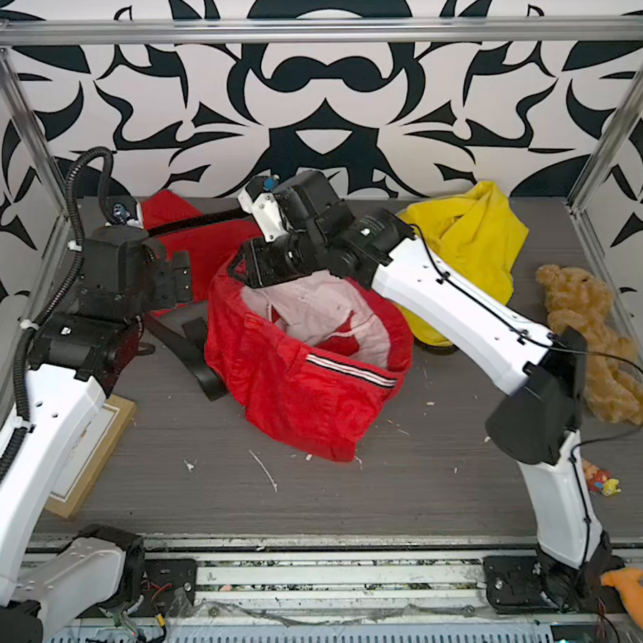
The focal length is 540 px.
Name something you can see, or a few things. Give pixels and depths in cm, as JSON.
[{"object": "brown teddy bear", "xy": [576, 299], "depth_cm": 97.3}]
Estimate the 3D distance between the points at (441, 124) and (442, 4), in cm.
25.0
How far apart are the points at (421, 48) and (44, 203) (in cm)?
87.3
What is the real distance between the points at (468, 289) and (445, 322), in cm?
4.1
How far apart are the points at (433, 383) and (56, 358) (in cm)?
65.5
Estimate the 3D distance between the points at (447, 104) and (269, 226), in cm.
57.0
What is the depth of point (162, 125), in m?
1.125
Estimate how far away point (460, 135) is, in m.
1.142
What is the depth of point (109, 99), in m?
1.065
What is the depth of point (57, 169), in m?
1.191
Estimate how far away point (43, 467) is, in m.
0.442
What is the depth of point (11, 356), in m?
1.039
